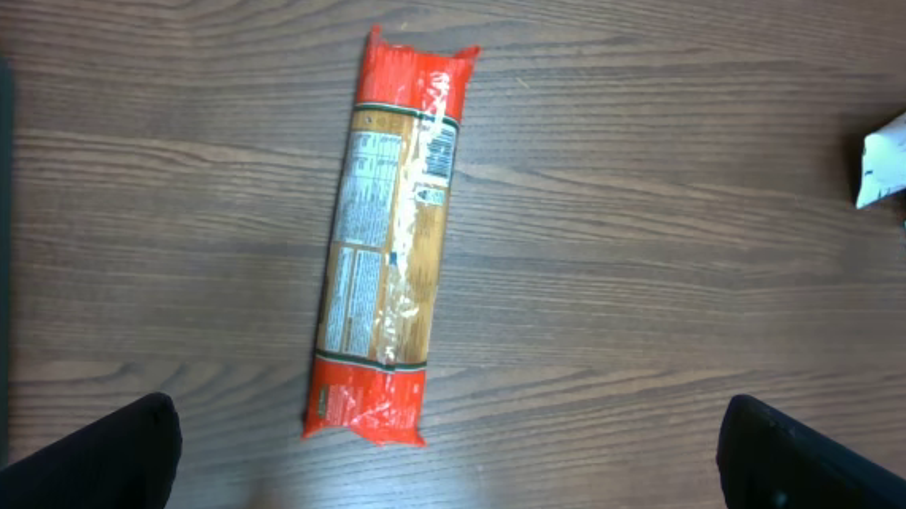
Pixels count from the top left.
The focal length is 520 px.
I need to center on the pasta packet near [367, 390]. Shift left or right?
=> left
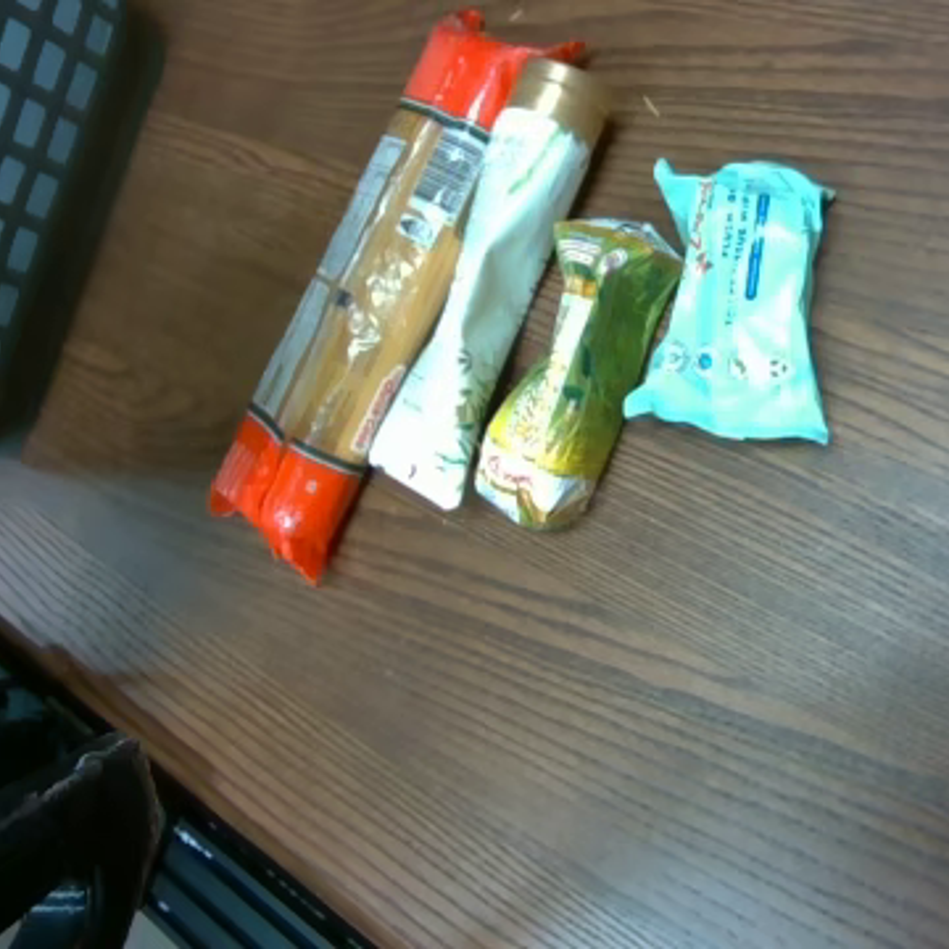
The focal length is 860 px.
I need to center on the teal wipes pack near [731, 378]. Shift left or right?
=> right
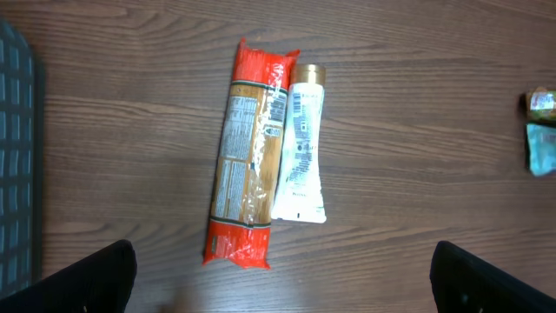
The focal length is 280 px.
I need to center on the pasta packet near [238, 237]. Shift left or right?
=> left
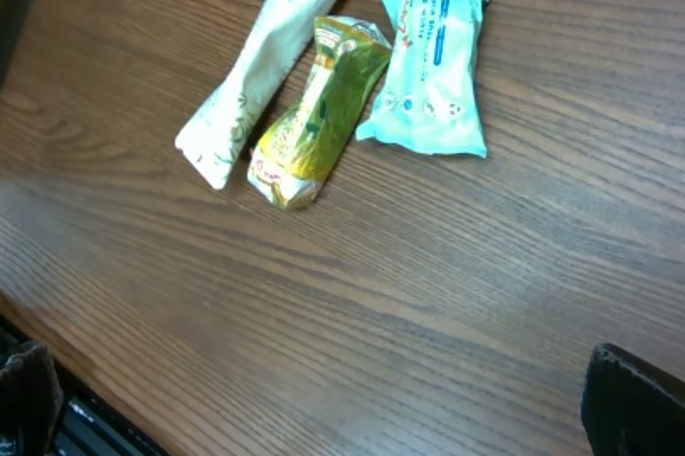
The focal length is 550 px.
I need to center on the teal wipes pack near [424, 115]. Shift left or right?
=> right
